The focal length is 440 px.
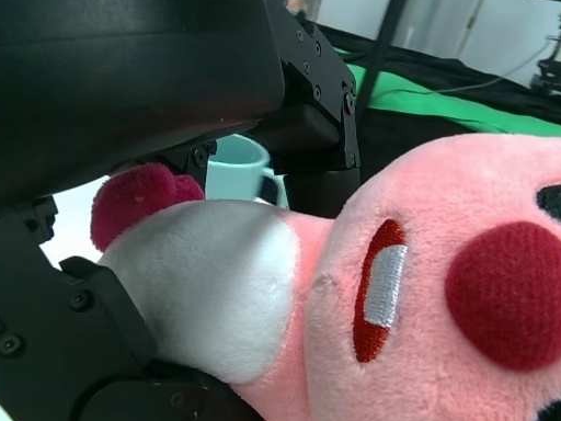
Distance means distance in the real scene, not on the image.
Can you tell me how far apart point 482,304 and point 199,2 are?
2.66 inches

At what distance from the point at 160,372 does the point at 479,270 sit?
0.067 metres

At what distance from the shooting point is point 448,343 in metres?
0.071

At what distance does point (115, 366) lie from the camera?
0.276ft

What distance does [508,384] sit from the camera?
66 mm

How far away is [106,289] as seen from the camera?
0.084 meters

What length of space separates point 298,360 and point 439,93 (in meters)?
0.825

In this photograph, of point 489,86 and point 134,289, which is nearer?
point 134,289

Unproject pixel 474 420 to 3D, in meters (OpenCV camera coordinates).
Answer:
(0.031, 0.033, 0.066)

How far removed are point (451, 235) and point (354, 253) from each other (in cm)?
1.9

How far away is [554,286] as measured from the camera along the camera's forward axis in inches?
2.56

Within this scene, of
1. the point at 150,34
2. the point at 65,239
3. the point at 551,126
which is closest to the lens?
the point at 150,34

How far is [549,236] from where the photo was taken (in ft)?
0.231

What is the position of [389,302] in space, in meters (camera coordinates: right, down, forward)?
(0.020, 0.017, 0.078)

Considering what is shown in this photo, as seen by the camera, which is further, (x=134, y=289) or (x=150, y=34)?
(x=134, y=289)

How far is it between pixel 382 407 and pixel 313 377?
0.051 feet

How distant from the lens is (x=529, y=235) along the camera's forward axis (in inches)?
2.80

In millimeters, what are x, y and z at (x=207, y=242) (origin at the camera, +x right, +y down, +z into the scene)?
(-17, 8, 101)

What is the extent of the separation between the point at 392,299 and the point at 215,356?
0.039m

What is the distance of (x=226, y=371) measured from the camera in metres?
0.091

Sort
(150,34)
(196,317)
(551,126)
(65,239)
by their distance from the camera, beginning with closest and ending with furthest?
1. (150,34)
2. (196,317)
3. (65,239)
4. (551,126)

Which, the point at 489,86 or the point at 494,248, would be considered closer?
the point at 494,248

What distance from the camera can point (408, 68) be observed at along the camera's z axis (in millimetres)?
918
